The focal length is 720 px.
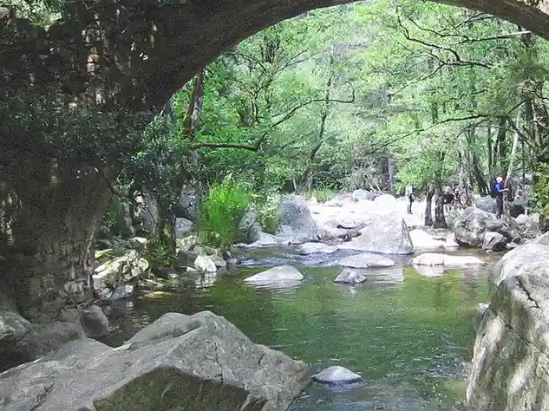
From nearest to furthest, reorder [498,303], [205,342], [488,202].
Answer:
[498,303], [205,342], [488,202]

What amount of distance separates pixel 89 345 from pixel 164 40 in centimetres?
402

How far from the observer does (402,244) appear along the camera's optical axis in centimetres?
1777

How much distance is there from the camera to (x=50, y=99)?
309 inches

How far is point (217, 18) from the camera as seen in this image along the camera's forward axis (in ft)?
28.1

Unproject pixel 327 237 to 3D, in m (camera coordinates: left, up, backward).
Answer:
(-1.58, -0.91, -21.23)

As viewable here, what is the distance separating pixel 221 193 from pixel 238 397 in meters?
11.1

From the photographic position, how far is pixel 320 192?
35.5m

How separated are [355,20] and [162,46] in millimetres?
12396

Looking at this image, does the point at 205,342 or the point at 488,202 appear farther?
the point at 488,202

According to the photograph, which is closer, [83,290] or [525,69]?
[83,290]

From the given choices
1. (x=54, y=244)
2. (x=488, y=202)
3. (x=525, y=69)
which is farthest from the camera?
(x=488, y=202)

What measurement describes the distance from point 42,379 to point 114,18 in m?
4.68

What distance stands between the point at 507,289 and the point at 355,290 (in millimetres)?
7943

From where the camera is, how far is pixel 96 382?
4.54 m

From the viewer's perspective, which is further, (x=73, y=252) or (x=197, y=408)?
(x=73, y=252)

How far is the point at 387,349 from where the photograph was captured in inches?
308

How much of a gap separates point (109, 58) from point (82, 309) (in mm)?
2991

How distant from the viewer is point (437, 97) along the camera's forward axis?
673 inches

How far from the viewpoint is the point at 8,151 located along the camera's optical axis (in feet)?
25.8

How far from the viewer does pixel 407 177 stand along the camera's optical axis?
21.2 metres

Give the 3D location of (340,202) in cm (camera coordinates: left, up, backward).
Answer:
(-340, 17, -3676)

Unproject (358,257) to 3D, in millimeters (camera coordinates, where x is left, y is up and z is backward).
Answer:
(-1887, -1154, -16031)
